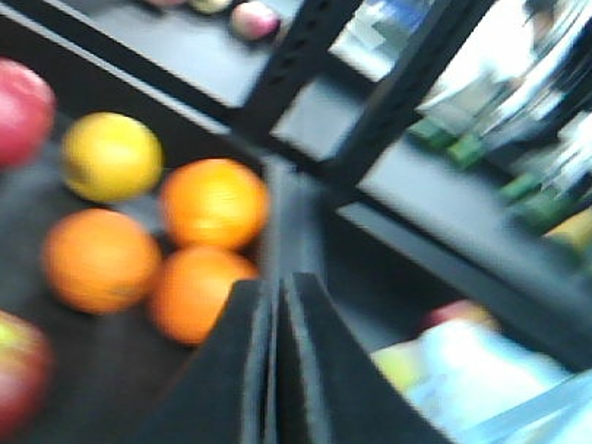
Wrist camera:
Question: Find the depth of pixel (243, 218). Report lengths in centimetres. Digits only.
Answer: 68

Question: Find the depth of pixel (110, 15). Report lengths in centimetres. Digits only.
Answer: 117

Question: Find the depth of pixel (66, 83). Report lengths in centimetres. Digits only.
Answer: 78

